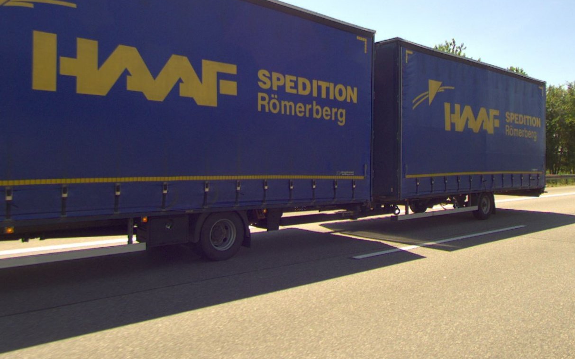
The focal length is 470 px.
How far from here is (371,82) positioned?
9018 mm

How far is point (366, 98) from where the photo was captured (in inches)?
351

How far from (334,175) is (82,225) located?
4.20m

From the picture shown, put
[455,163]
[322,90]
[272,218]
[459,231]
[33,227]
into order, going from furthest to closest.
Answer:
[455,163] > [459,231] > [272,218] > [322,90] > [33,227]

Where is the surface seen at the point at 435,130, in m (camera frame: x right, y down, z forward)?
(3.33, -1.07, 10.53)

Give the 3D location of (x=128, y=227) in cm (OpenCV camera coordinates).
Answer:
(-225, 64, 671)

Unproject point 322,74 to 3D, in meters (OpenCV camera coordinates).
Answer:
(0.61, -1.77, 8.19)

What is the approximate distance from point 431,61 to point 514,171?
15.8 ft

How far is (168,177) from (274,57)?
102 inches

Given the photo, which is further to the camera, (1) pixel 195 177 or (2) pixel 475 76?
(2) pixel 475 76

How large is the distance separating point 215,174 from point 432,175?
18.7 ft

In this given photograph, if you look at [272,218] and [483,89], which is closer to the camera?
[272,218]

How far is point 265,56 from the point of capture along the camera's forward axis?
734 cm

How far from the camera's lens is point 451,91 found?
10971 mm

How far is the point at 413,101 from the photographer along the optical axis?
391 inches

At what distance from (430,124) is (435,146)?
0.49 meters

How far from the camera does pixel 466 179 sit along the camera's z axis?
11.4 metres

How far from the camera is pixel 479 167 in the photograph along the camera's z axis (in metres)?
11.8

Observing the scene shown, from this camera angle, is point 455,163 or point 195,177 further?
point 455,163

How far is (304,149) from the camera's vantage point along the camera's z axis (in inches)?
311

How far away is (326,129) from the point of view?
8273 millimetres

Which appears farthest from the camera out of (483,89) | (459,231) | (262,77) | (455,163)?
(483,89)

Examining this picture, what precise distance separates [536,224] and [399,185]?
3.69 m
